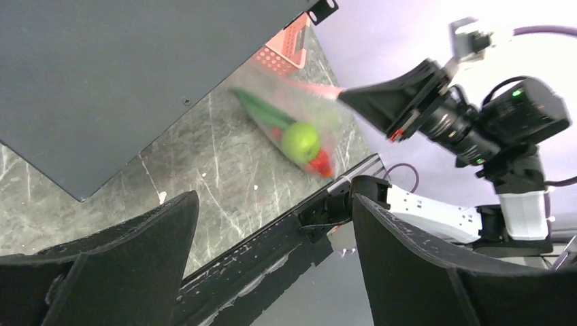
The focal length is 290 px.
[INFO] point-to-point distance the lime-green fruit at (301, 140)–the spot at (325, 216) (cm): 17
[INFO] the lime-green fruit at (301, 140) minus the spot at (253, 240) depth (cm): 11
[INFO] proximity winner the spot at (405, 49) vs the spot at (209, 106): spot at (209, 106)
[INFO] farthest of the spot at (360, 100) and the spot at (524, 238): spot at (524, 238)
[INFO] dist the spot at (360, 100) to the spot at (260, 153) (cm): 27
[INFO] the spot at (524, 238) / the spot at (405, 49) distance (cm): 48
